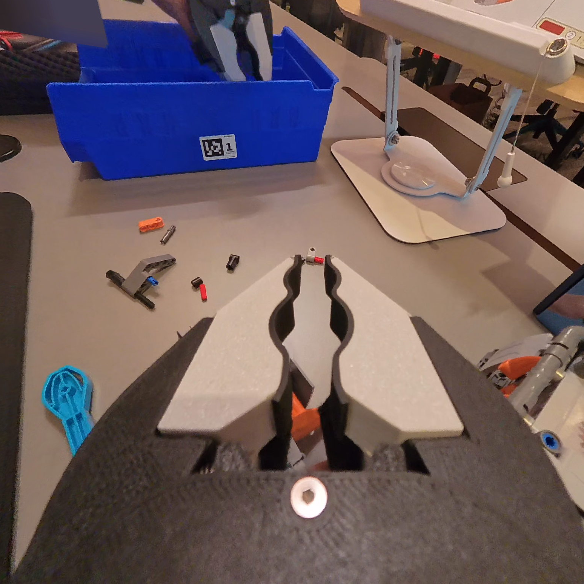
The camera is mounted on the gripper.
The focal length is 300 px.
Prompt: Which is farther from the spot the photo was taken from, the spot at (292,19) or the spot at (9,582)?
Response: the spot at (292,19)

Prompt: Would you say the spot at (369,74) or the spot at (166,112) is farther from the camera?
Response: the spot at (369,74)

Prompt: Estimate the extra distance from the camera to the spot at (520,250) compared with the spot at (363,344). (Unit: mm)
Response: around 246mm

